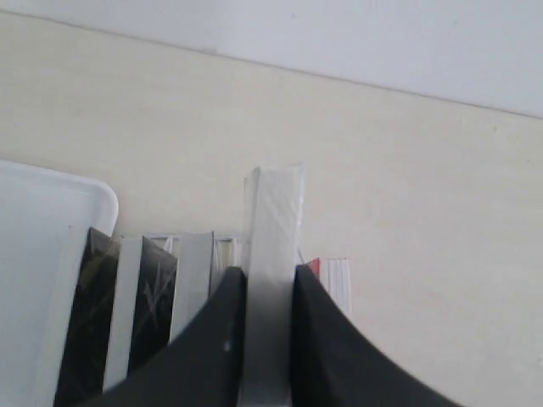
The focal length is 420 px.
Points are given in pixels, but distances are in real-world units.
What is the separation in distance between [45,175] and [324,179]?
29.4 cm

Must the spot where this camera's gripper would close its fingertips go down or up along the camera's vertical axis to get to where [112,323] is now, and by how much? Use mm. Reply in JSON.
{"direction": "down", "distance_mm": 37}

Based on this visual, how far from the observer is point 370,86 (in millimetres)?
506

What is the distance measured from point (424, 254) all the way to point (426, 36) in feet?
0.740

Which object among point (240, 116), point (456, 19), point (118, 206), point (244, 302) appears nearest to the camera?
point (244, 302)

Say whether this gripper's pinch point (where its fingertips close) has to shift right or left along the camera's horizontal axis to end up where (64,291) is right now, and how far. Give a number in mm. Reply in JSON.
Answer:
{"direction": "left", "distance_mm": 103}

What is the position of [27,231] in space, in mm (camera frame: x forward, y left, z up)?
(419, 241, -45)

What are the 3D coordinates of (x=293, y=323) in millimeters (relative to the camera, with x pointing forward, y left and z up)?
(100, -5, -33)

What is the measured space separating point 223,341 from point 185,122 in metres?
0.411

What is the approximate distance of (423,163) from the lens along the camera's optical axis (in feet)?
1.593

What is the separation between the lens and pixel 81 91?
0.464 m

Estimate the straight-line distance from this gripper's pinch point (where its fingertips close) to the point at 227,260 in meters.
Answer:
0.319

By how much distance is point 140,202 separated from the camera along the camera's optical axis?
0.440 meters

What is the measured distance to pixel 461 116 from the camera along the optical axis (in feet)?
1.664

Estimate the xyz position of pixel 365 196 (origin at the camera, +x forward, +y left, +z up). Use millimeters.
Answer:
(467, -106, -11)

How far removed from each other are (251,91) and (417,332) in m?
0.318

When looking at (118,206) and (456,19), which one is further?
(118,206)

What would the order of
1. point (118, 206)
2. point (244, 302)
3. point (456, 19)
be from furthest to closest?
point (118, 206), point (456, 19), point (244, 302)

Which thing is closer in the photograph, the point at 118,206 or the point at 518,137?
the point at 118,206

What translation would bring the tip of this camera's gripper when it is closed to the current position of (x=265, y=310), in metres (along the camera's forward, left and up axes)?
(-0.017, 0.001, 0.001)

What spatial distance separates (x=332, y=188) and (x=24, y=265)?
322 millimetres

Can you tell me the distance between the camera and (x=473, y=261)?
461 millimetres

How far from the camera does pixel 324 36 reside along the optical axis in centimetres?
43.3

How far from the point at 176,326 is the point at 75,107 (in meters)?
0.334

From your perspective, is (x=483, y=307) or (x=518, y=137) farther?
(x=518, y=137)

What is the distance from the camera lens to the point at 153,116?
0.466 m

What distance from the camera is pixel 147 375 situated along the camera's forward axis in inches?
2.63
